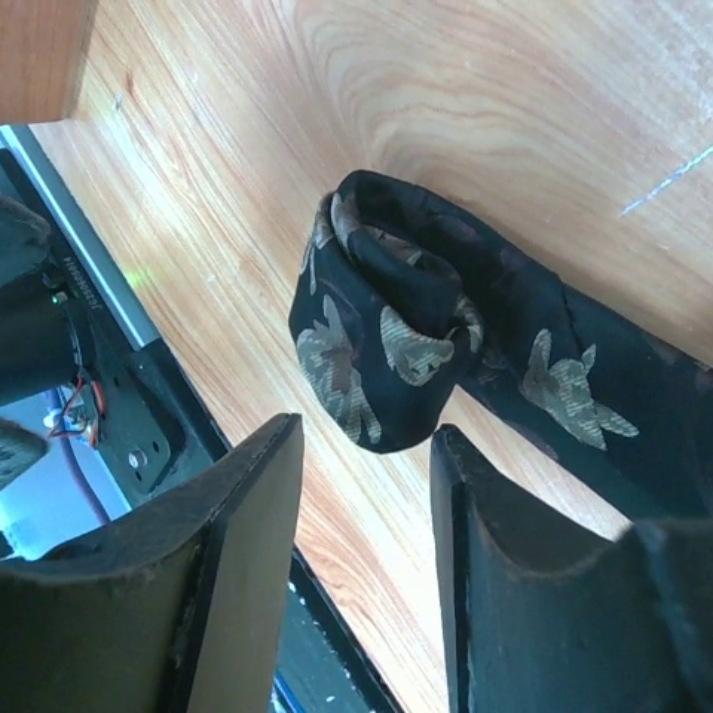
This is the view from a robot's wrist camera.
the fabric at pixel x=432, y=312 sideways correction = Right 0.6 in.
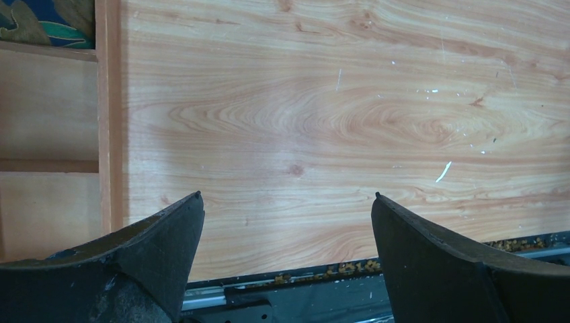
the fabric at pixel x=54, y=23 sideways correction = Left 5.3 in.
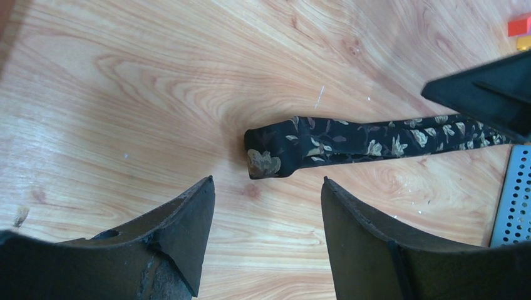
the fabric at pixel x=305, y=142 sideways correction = Right 1.1 in.
